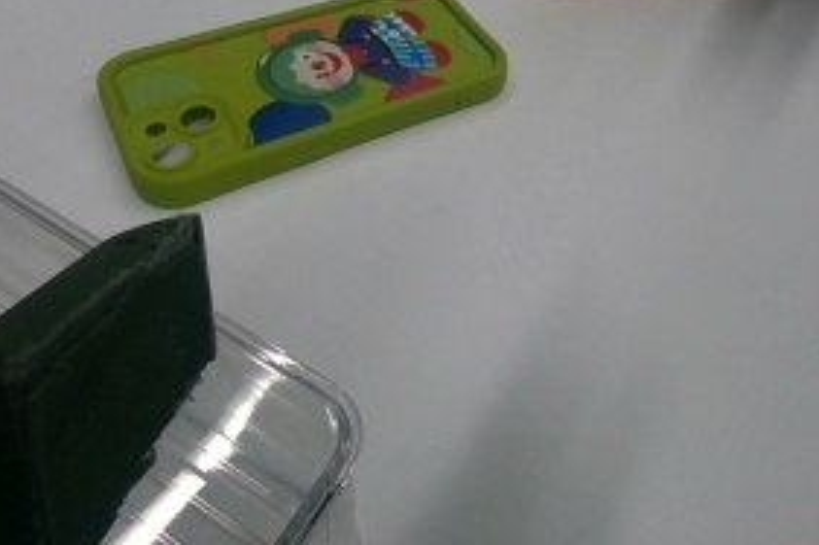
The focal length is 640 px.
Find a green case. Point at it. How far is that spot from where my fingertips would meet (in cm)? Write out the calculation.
Where the fingertips would meet: pixel (517, 237), depth: about 11.4 cm
Green case: pixel (243, 100), depth: about 23.6 cm
Forward = object depth - fingertip depth = 23.6 - 11.4 = 12.2 cm
Right of the fingertips: about -9.2 cm
Down from the fingertips: about -4.3 cm
Total distance = sqrt(forward^2 + right^2 + down^2) = sqrt(12.2^2 + (-9.2)^2 + (-4.3)^2) = 15.9 cm
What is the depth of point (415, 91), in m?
0.249
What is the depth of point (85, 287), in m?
0.066
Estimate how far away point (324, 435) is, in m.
0.172
